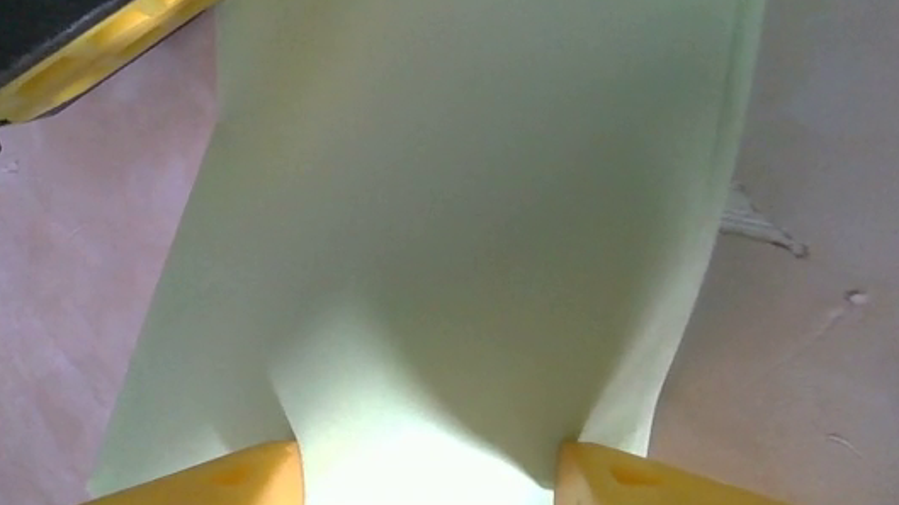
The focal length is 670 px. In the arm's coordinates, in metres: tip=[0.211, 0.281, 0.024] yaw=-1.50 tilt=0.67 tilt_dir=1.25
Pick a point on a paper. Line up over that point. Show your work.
Paper: at (439, 257)
Where the gripper would land: (474, 440)
Offset right in the image: about -0.007 m
Offset up in the image: about 0.028 m
Image right, in the arm's axes = (cos(yaw), sin(yaw)) = (cos(-1.50), sin(-1.50)) = (0.071, -0.997)
Image up, in the arm's axes = (-sin(yaw), cos(yaw)) = (0.997, 0.071)
Move = offset right * image right + offset up * image up = -0.007 * (0.071, -0.997) + 0.028 * (0.997, 0.071) = (0.027, 0.009) m
Target = tip + move = (0.211, 0.281) + (0.027, 0.009) = (0.238, 0.290) m
Length of the move = sqrt(0.027^2 + 0.009^2) = 0.028 m
Lined up before the move (within 0.02 m)? 0.028 >= 0.02, so no
